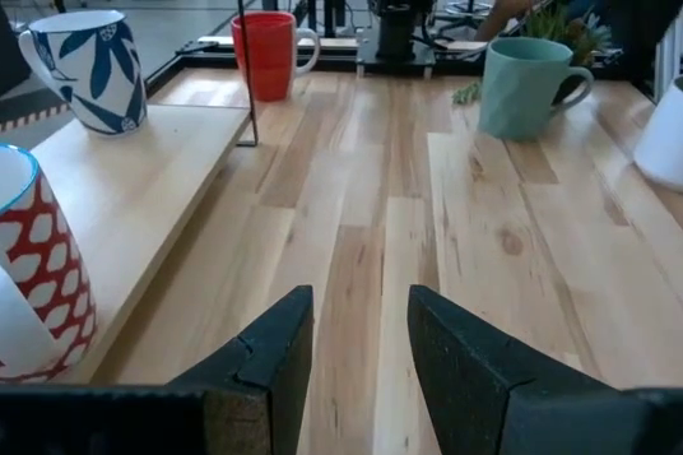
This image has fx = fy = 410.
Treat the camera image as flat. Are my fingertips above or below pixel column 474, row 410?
The fingertips appear above pixel column 474, row 410 in the camera image.
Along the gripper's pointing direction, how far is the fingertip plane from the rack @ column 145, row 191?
0.245 meters ahead.
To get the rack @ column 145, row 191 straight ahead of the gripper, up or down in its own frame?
Go down.
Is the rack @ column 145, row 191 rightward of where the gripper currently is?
no
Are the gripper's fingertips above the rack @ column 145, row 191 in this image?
No.
